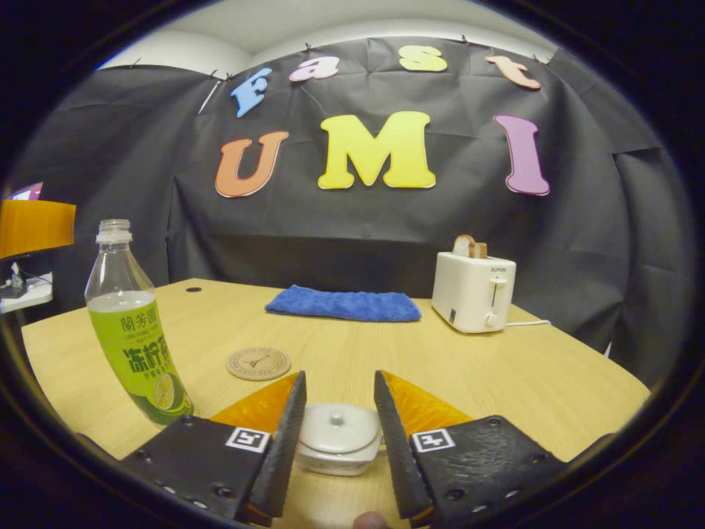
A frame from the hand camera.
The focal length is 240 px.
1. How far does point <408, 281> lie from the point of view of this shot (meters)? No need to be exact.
0.67 meters
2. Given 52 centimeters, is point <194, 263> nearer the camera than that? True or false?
false
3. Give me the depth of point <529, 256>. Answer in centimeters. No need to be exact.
55 centimeters
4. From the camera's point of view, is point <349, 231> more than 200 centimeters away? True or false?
false
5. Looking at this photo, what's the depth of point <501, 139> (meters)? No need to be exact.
0.50 meters
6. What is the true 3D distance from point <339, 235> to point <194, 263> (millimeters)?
654 millimeters
